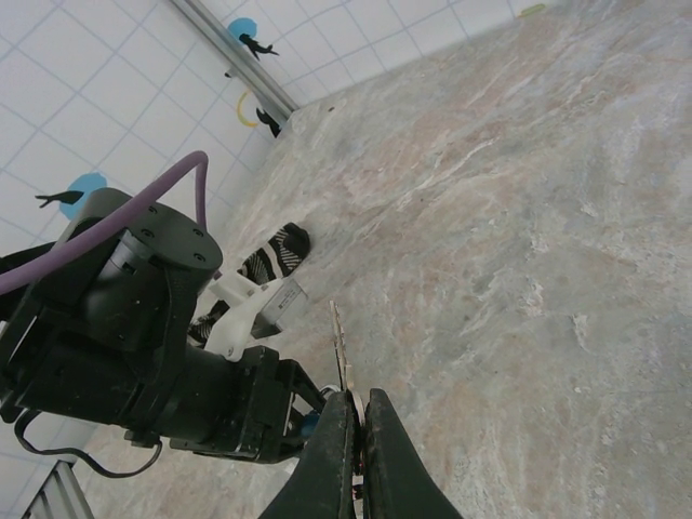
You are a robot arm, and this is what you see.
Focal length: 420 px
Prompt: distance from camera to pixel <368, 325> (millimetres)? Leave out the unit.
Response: 378

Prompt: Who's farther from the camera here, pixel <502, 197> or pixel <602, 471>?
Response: pixel <502, 197>

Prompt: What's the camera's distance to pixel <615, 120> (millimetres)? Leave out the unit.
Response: 328

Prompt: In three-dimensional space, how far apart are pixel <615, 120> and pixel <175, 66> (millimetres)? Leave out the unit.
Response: 704

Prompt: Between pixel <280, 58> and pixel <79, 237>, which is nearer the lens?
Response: pixel <79, 237>

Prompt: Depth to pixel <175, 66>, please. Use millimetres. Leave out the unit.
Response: 744

